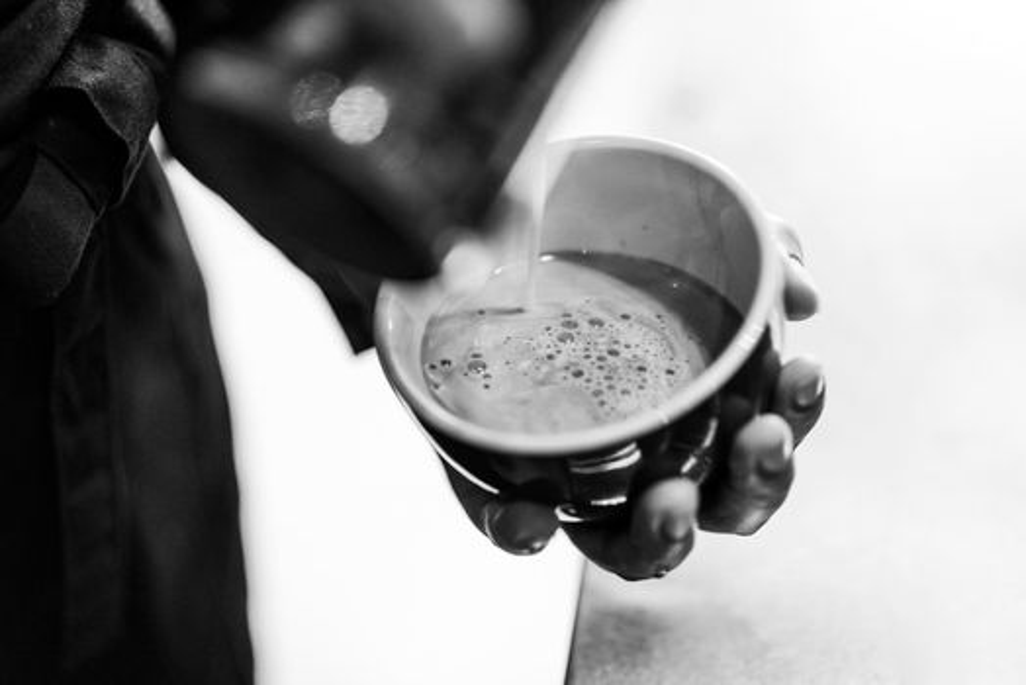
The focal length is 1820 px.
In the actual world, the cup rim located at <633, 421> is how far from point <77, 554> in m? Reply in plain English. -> From the cup rim located at <633, 421> to point <77, 554> it is 0.194 m.
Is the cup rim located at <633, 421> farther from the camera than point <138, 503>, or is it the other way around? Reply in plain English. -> Given the cup rim located at <633, 421> and point <138, 503>, the farther one from the lens is point <138, 503>.
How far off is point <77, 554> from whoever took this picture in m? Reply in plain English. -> Point <77, 554> lies at roughly 0.523 m from the camera.
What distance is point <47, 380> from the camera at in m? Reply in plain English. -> In this image, the depth of point <47, 380> is roughly 0.504 m.
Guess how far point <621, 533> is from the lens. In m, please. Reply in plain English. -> The camera's distance to point <621, 533> comes out to 0.445 m.
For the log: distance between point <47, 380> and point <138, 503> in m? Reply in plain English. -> Straight-line distance, point <47, 380> to point <138, 503>: 0.061 m.
